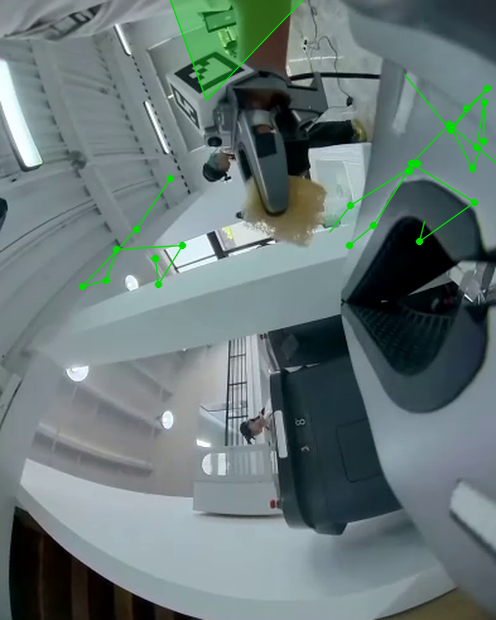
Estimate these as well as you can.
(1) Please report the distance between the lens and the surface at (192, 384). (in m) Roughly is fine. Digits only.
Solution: 5.7
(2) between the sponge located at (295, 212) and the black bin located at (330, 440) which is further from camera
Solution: black bin
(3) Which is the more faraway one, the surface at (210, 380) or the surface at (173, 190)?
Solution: surface at (210, 380)
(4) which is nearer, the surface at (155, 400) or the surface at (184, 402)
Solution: surface at (155, 400)
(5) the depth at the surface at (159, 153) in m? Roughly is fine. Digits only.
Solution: 3.0
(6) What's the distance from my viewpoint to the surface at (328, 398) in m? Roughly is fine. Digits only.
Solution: 0.5
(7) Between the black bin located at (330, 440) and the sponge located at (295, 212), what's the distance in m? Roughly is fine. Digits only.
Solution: 0.6
